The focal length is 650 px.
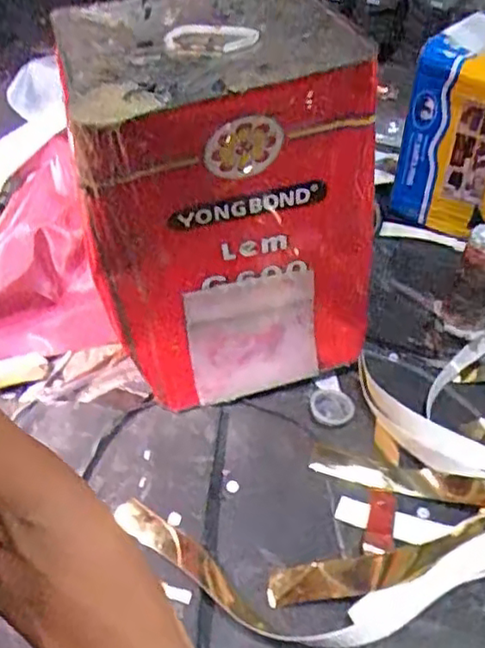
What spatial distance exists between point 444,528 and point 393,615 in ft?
0.309

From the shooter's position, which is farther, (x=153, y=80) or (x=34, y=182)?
(x=34, y=182)

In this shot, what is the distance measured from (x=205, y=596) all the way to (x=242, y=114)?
1.303 feet

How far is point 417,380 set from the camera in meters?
0.726

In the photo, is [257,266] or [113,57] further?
[257,266]

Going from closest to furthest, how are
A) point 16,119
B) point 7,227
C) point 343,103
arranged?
point 343,103 < point 7,227 < point 16,119

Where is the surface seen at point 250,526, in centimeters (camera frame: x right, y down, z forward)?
(0.8, 19.2, 61.8)

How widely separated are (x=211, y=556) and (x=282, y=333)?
0.228 meters

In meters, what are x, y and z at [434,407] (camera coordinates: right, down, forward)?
(0.208, 0.090, 0.698)

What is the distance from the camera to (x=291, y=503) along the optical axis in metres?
0.630

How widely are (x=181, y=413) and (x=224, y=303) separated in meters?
0.127

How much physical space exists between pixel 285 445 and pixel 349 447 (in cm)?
6.5

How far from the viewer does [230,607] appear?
1.836 ft

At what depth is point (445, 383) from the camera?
2.334ft

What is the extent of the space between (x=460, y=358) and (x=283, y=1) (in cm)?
40.5

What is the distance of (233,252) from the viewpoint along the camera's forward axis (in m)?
0.601

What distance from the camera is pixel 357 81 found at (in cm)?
51.0

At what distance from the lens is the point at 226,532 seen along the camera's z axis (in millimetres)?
614

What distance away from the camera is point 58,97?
1.082 m

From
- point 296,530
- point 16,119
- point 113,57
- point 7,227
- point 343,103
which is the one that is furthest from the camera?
point 16,119

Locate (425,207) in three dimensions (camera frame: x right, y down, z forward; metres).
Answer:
(0.254, -0.162, 0.896)

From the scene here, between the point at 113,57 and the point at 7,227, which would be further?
the point at 7,227

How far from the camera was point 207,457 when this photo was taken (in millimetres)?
654
